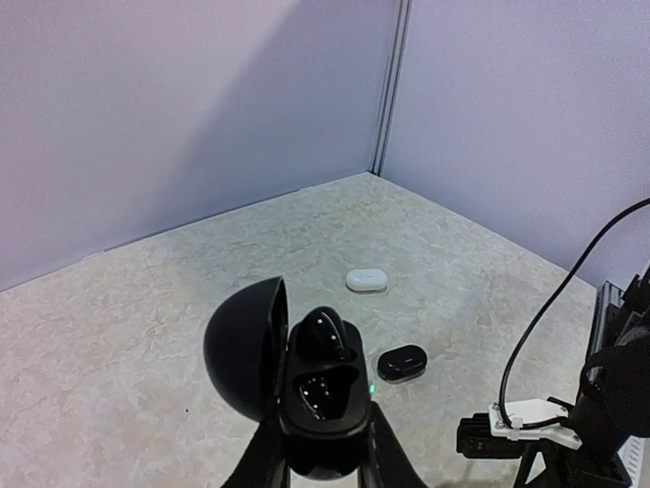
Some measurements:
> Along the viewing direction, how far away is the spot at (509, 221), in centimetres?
About 79.1 cm.
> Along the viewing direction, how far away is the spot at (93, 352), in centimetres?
About 35.6 cm.
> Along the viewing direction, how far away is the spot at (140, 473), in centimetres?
About 24.9 cm.
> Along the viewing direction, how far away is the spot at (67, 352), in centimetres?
About 34.5 cm.
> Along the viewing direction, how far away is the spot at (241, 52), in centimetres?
About 56.7 cm.
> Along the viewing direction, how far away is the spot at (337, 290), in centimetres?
About 53.0 cm.
